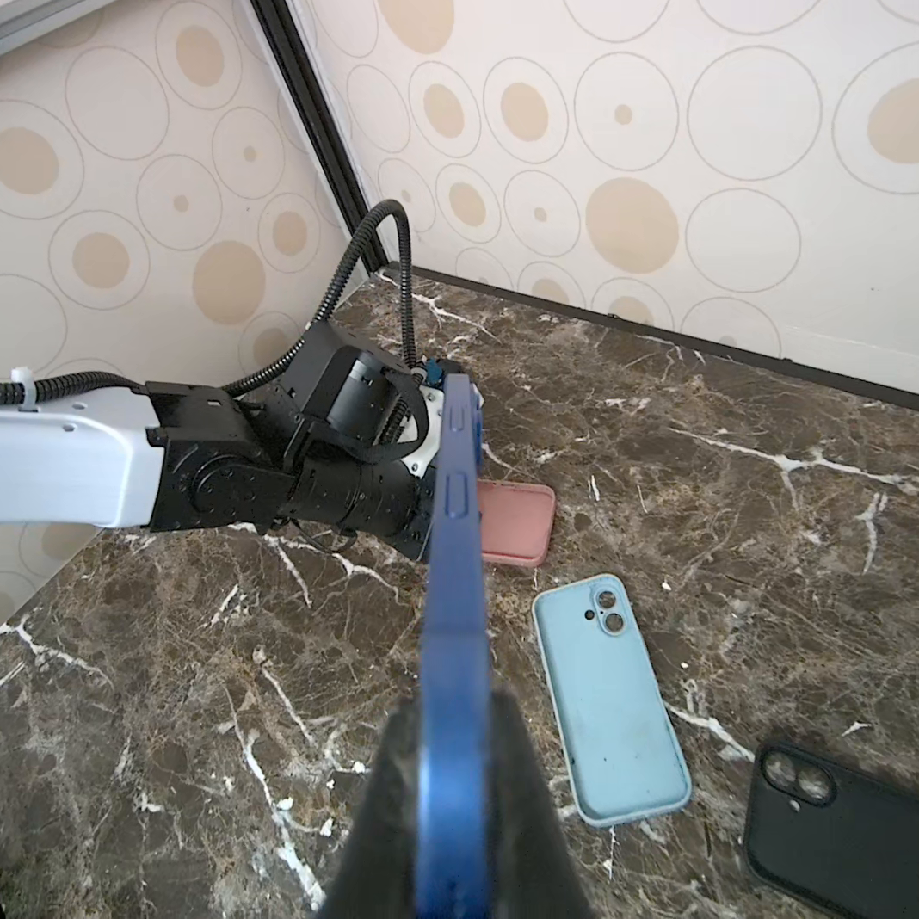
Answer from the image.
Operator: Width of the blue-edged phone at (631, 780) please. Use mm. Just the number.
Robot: 73
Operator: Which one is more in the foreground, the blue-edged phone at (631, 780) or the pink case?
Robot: blue-edged phone
